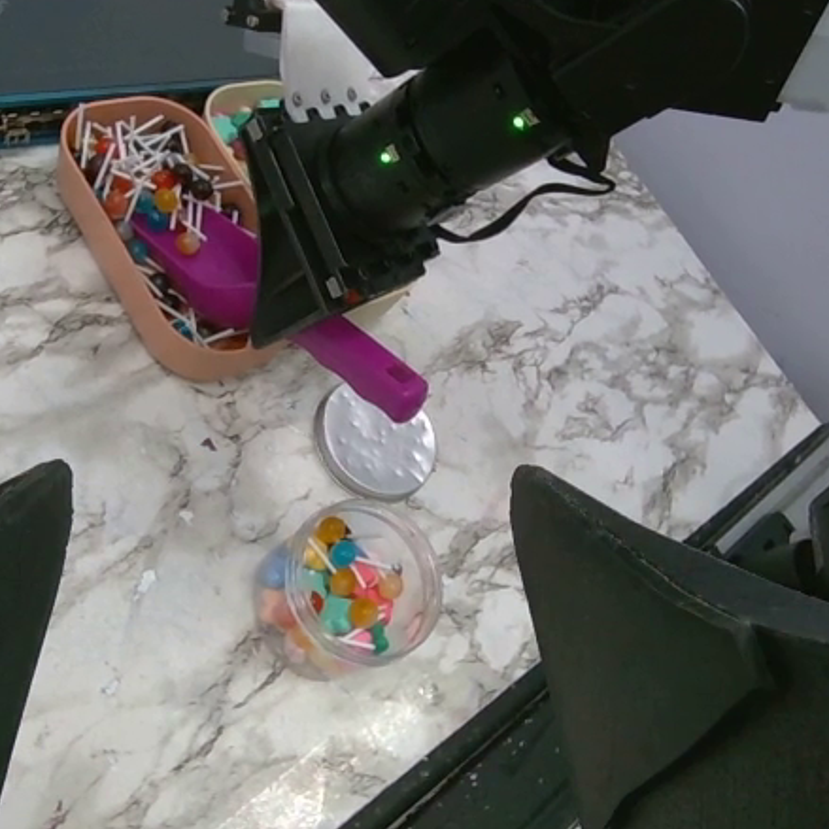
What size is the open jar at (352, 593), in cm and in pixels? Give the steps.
True size ≈ 8.2 cm
Edges: (302, 527), (400, 657)
Apparent size = √((400 − 302)² + (657 − 527)²) = 163 px
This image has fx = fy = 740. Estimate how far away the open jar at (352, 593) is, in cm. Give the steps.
Depth = focal length × true size ÷ apparent size = 740 × 8.2 ÷ 163 = 37.2 cm
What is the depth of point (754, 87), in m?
0.24
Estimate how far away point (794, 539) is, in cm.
61.6
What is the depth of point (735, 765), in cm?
7.0
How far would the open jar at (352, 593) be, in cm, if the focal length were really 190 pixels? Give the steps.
Depth = focal length × true size ÷ apparent size = 190 × 8.2 ÷ 163 = 9.6 cm
